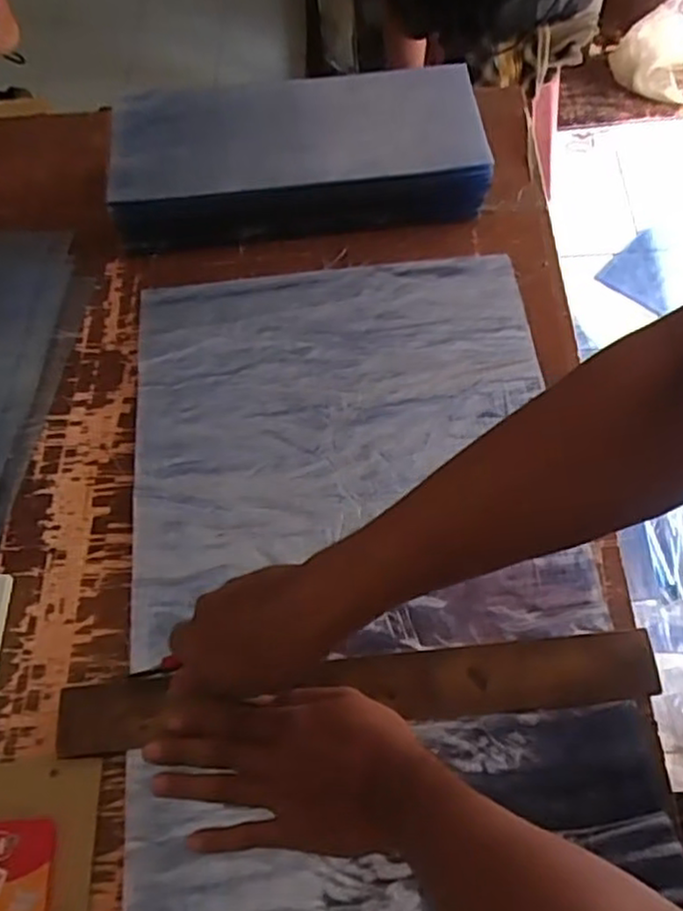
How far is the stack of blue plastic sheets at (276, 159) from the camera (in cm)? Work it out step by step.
Endpoints: (106, 181), (490, 147)
True size ≈ 40.7 cm
Apparent size = √((490 - 106)² + (181 - 147)²) = 386 px
Focal length ≈ 700 px
Depth = focal length × true size / apparent size = 700 × 40.7 / 386 = 73.8 cm
